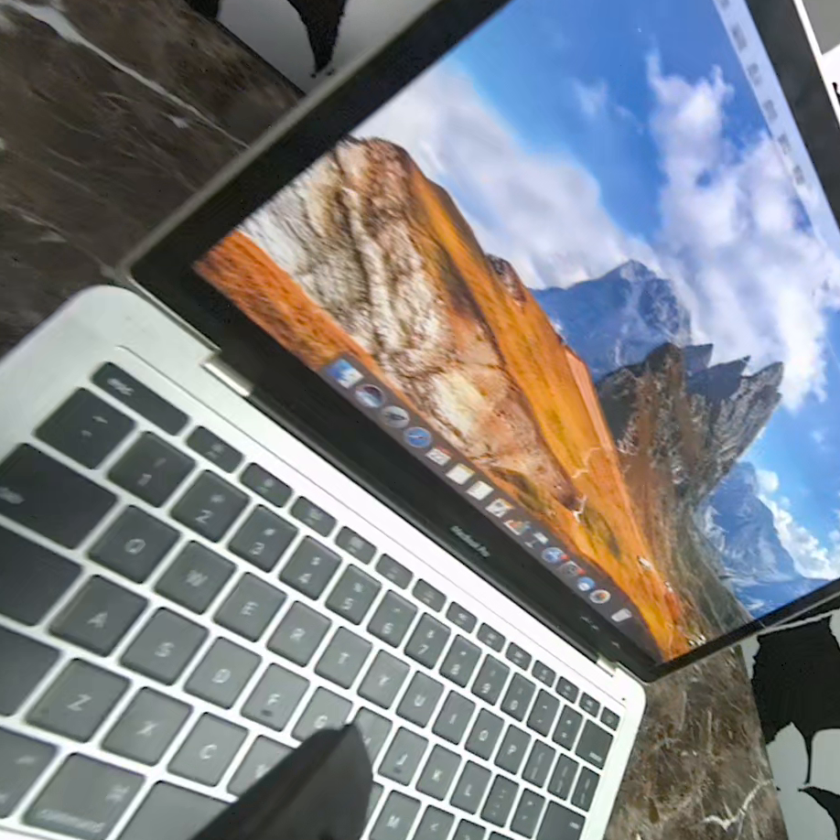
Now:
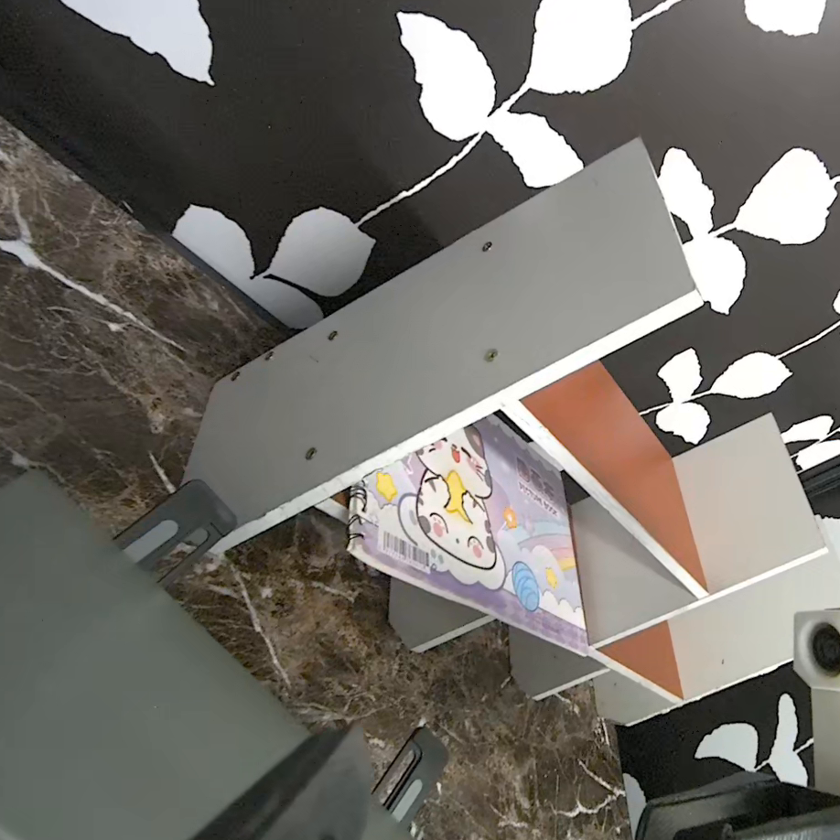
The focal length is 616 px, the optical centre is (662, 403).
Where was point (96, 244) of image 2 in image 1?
[137, 19]
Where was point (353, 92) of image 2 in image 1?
out of view
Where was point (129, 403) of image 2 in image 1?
hidden
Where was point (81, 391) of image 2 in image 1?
[160, 196]
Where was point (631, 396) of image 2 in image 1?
hidden
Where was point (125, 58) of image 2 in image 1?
out of view
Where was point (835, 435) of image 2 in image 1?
out of view
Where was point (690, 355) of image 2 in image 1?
hidden
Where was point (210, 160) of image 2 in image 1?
out of view
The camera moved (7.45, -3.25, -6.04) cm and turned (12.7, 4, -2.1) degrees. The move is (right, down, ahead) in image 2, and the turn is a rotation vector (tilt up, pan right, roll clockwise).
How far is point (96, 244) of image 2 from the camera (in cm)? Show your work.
Match in image 1: (137, 19)
Lens distortion: small, but non-square pixels can throw off triangulation
Depth by eye ≈ 41.7 cm
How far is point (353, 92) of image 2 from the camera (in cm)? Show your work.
Match in image 1: out of view, so can't triangulate
Depth by eye ≈ 46.6 cm
